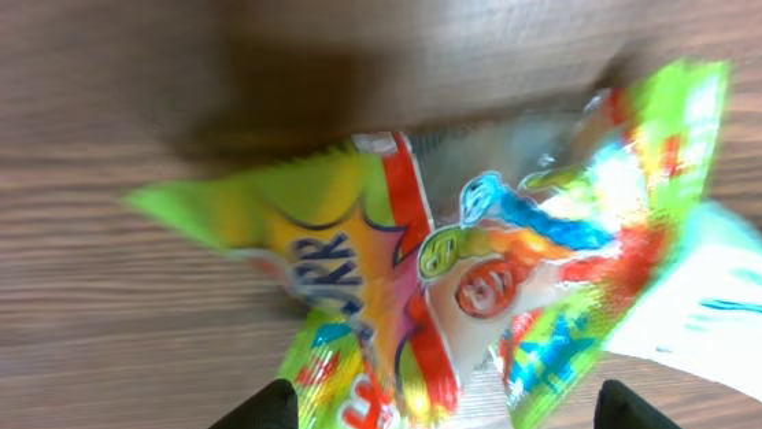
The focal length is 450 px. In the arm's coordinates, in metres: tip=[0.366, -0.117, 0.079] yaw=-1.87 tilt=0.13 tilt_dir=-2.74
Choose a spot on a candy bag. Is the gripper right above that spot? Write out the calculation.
Candy bag: at (747, 299)
Spot straight below the gripper: (427, 311)
Gap right in the picture ~ 0.112 m
Gap up in the picture ~ -0.017 m, ignoring height (the point only appears above the landing spot because of the viewpoint)
Picture right, in the arm's axes = (cos(yaw), sin(yaw)) = (cos(-1.87), sin(-1.87)) = (-0.295, -0.956)
Picture up, in the arm's axes = (-sin(yaw), cos(yaw)) = (0.956, -0.295)
Move = gap right * picture right + gap up * picture up = 0.112 * (-0.295, -0.956) + (-0.017) * (0.956, -0.295) = (-0.049, -0.102) m
New position = tip + move = (0.366, -0.117) + (-0.049, -0.102) = (0.317, -0.219) m
Distance to move = sqrt((-0.049)**2 + (-0.102)**2) = 0.113 m
Lined up (within 0.02 m)? 0.113 >= 0.02, so no
